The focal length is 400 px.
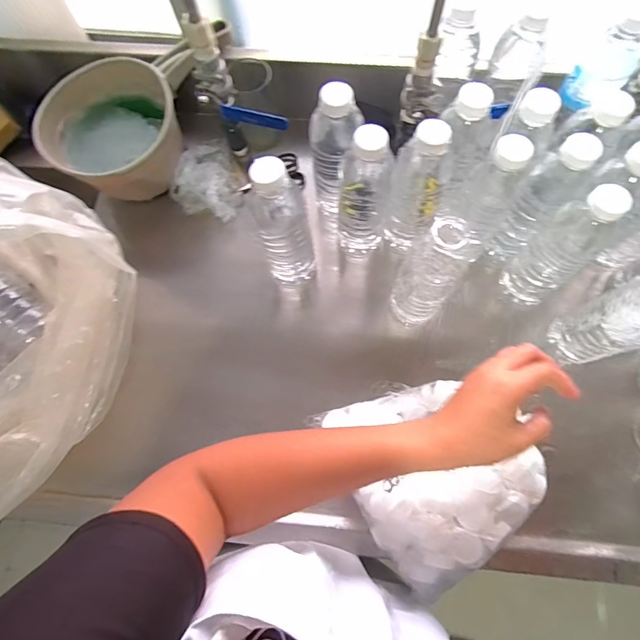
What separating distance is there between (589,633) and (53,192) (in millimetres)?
1770

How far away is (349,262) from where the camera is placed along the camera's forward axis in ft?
1.91

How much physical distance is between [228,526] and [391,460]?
0.470 feet

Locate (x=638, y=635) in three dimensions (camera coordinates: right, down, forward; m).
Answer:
(0.933, 0.922, 1.160)

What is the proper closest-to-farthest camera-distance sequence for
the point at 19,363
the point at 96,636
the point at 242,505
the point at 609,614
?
the point at 96,636
the point at 242,505
the point at 19,363
the point at 609,614

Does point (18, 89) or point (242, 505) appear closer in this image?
point (242, 505)

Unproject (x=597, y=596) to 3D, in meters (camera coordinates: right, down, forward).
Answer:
(0.889, 0.884, 1.272)

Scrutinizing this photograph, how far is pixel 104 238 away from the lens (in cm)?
38.5

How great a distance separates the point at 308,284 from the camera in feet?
1.82

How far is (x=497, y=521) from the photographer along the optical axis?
412mm

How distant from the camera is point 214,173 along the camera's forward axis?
0.59 m

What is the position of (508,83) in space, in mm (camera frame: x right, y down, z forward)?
(231, -288, 481)

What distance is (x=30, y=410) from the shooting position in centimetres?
42.8

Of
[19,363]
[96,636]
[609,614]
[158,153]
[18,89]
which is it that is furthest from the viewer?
[609,614]

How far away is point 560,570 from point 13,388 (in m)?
0.62

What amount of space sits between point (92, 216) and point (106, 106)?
1.011ft

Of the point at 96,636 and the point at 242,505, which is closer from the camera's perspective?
the point at 96,636

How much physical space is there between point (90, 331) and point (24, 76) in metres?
0.46

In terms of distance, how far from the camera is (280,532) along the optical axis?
17.84 inches

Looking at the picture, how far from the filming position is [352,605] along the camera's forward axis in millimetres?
309

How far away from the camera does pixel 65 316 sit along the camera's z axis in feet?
1.44

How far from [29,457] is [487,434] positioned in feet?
1.44

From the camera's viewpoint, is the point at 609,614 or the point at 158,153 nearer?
the point at 158,153
